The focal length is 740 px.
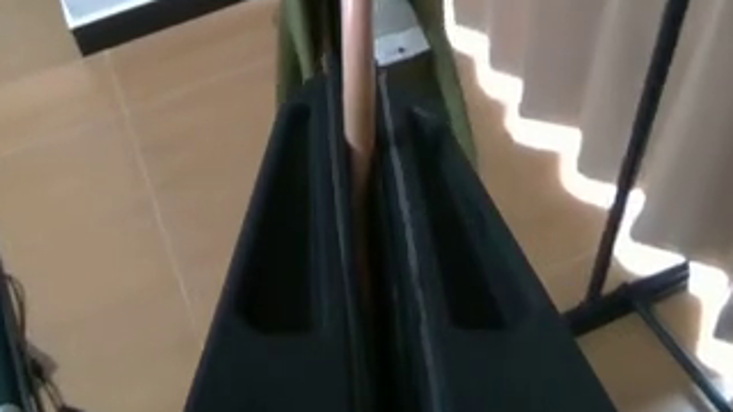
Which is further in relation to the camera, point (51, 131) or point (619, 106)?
point (51, 131)

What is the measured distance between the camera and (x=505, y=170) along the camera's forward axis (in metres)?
1.446

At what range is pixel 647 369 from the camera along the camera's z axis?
46.55 inches

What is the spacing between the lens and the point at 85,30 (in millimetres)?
1872

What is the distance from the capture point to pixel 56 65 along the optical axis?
187.2cm

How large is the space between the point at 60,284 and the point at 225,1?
915 mm

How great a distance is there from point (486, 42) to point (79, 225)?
925 millimetres

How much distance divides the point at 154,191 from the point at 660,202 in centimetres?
98.1

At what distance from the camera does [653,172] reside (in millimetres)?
1215

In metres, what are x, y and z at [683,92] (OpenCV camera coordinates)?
(0.443, -0.161, 1.065)

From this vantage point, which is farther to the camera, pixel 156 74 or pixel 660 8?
pixel 156 74

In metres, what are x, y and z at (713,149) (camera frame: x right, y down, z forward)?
(0.464, -0.078, 1.032)

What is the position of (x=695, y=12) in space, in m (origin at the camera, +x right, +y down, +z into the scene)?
(0.436, -0.259, 1.000)

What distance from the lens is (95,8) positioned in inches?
73.48

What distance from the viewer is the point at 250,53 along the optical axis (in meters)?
1.783

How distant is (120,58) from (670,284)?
137.0cm

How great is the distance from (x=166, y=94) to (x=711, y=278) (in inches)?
47.53

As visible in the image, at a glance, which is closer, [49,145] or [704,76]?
[704,76]

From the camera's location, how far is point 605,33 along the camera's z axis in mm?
1136

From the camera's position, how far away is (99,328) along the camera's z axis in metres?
1.367

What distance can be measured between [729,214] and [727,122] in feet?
0.577
